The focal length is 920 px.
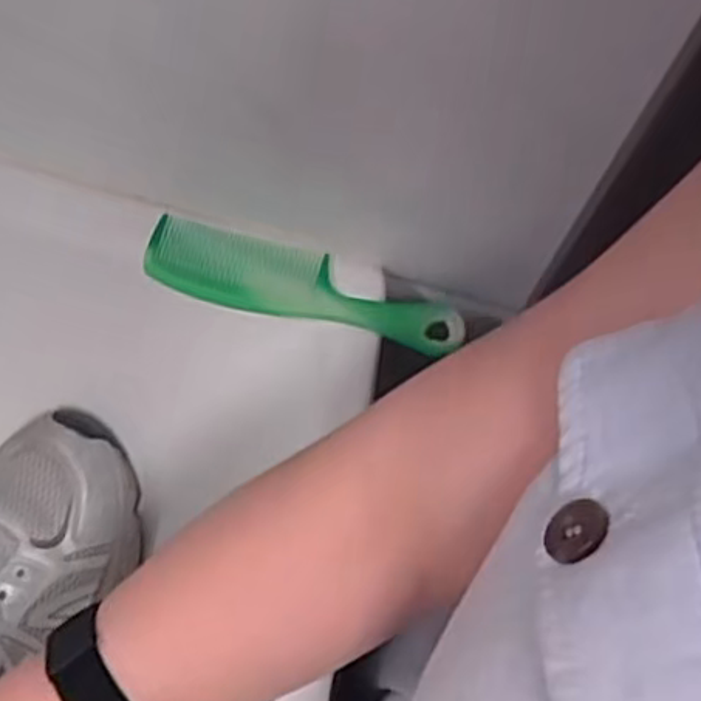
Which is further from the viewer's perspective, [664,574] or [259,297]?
[259,297]

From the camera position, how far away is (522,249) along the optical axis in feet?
1.726

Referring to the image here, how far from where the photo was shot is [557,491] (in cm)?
23.8

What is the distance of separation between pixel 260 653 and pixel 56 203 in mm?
314

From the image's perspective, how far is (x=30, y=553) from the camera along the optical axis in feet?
1.728

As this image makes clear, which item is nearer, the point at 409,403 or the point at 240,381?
the point at 409,403

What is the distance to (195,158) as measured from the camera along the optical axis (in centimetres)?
51.8

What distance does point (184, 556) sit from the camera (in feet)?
1.153

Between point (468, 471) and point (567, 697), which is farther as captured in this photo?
point (468, 471)

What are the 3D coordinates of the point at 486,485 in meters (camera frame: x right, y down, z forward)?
(0.045, 0.044, 0.310)

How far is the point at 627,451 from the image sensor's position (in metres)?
0.227

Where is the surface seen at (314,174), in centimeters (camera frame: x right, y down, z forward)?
(-2.0, -10.0, 51.5)

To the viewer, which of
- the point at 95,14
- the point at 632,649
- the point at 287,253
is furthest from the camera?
the point at 287,253

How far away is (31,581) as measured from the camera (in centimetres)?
52.3

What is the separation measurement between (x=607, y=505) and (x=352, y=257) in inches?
13.92

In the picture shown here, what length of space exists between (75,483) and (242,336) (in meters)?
0.131

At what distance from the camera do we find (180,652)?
34.4 centimetres

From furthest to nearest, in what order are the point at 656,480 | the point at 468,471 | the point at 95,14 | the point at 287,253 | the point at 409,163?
the point at 287,253 → the point at 409,163 → the point at 95,14 → the point at 468,471 → the point at 656,480

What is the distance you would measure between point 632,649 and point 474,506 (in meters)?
0.121

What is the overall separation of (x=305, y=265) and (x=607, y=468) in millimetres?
339

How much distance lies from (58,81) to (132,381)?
19.4 cm

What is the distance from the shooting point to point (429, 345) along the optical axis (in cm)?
53.3

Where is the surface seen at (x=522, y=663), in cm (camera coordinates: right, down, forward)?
(4.0, 7.2, 22.2)
